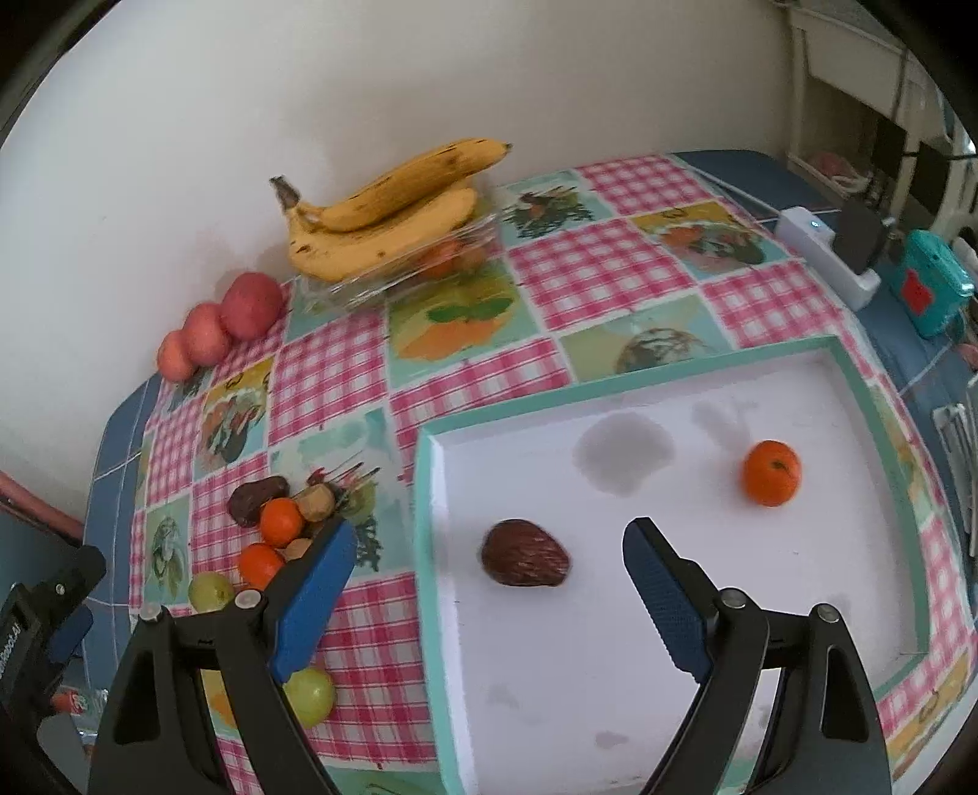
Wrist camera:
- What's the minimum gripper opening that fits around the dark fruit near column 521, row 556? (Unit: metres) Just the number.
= 0.043
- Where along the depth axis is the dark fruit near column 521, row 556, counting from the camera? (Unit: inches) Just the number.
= 6.8
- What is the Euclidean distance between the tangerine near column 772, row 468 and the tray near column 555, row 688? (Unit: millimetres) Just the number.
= 162
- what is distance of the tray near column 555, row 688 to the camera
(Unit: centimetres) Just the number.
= 15.8
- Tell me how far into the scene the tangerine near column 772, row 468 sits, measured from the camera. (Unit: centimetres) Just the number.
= 15.4
